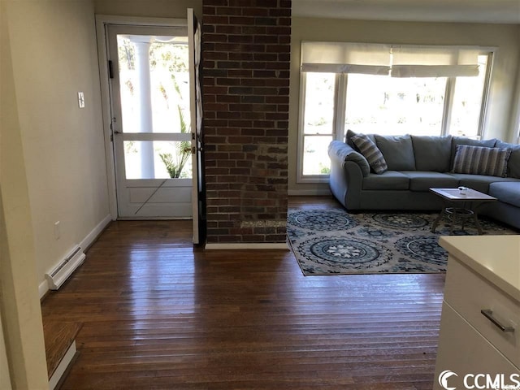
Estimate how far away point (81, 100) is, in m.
3.186
